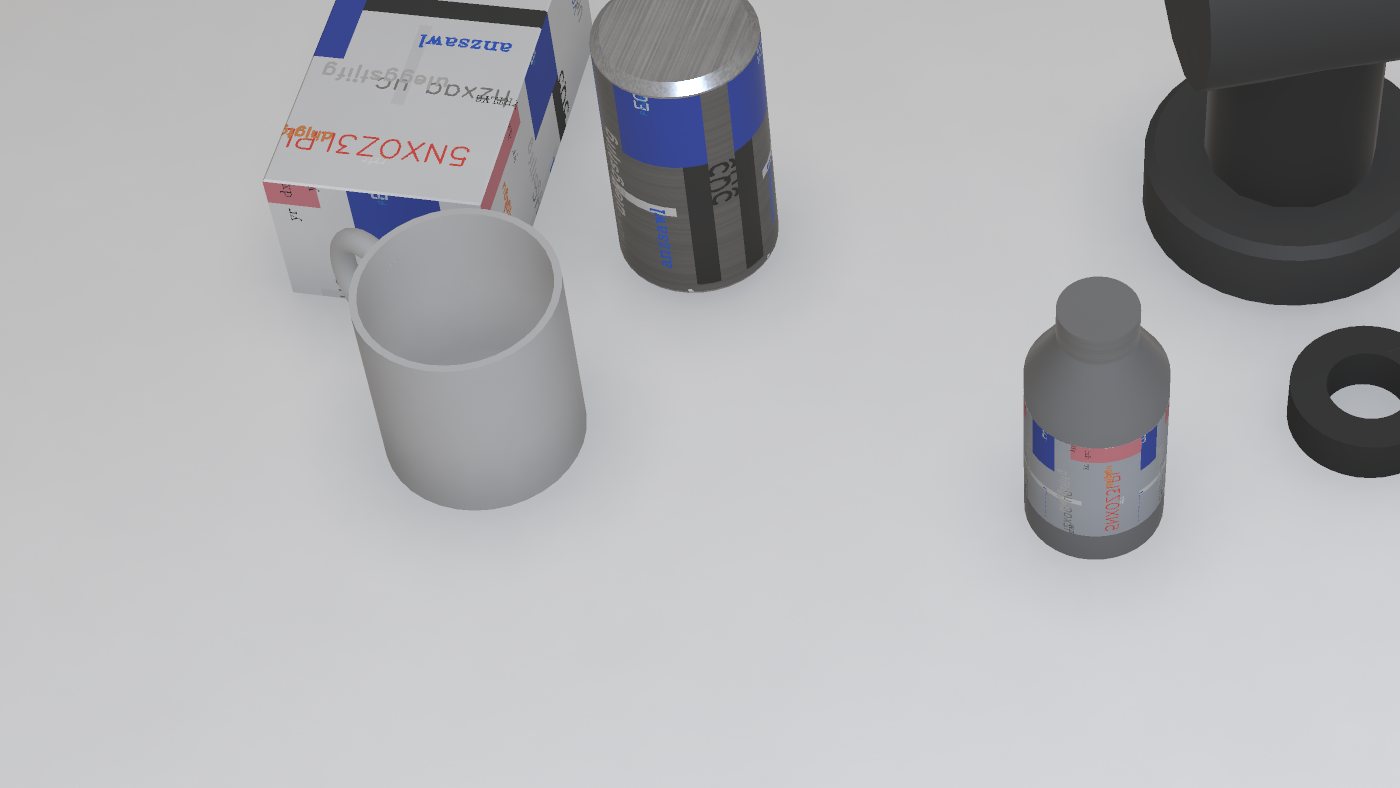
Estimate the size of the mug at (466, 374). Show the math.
Actual span ≈ 11.7 cm
Edges: (436, 212), (491, 509)
Span in the image = sqrt((491 - 436)^2 + (509 - 212)^2) = 302 px
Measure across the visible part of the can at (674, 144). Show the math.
Actual span ≈ 6.5 cm
Edges: (605, 151), (769, 135)
Span in the image = sqrt((769 - 605)^2 + (151 - 135)^2) = 165 px
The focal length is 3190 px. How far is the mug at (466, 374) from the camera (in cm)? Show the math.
Depth = focal length * actual span / span in the image = 3190 * 11.7 / 302 = 123.6 cm
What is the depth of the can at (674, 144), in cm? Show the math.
Depth = focal length * actual span / span in the image = 3190 * 6.5 / 165 = 125.7 cm
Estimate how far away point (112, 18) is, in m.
1.430
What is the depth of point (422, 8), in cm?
131.8
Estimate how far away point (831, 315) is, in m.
1.288
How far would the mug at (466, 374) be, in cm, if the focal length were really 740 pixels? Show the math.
Depth = focal length * actual span / span in the image = 740 * 11.7 / 302 = 28.7 cm
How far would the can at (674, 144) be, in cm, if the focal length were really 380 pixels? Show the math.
Depth = focal length * actual span / span in the image = 380 * 6.5 / 165 = 15.0 cm
